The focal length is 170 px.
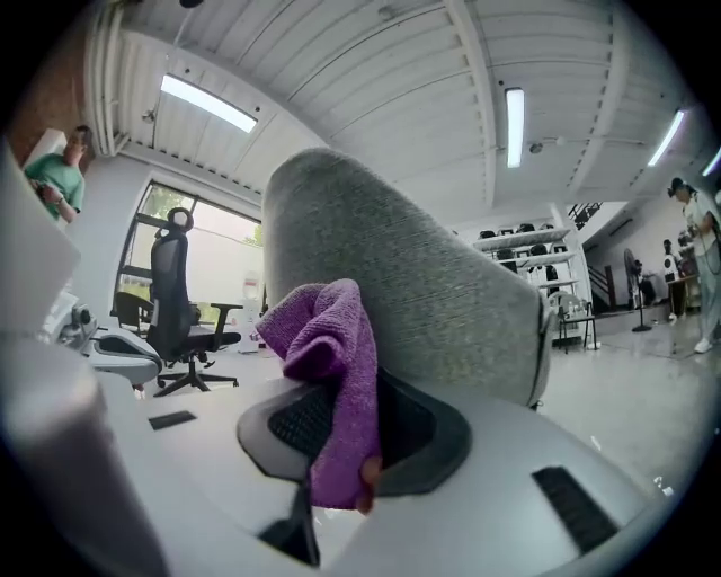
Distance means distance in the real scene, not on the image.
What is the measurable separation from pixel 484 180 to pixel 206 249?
532.7cm

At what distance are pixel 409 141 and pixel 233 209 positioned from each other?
3.40 metres

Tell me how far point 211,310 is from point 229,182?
2385 millimetres

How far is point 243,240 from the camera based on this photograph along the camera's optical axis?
10.246 feet

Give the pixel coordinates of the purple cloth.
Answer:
(332,371)

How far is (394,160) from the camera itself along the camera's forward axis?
2.30m

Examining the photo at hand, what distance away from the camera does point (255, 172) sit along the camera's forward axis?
236.0cm

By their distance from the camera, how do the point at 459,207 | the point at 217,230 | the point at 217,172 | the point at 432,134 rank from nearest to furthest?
the point at 432,134 → the point at 217,172 → the point at 217,230 → the point at 459,207

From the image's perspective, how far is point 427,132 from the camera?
5.746 ft

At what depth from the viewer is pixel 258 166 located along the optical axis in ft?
7.31

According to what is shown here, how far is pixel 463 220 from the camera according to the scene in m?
3.33

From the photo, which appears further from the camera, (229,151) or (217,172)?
(217,172)

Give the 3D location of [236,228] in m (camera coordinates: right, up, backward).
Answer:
(-2.591, 1.188, -2.981)

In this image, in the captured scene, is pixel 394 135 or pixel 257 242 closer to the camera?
pixel 394 135

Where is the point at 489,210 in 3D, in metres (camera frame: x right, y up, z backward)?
(2.774, 1.627, -3.000)

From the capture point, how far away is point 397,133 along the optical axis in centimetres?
182.5

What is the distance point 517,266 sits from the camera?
8.027 ft

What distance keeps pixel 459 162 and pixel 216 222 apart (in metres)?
4.51
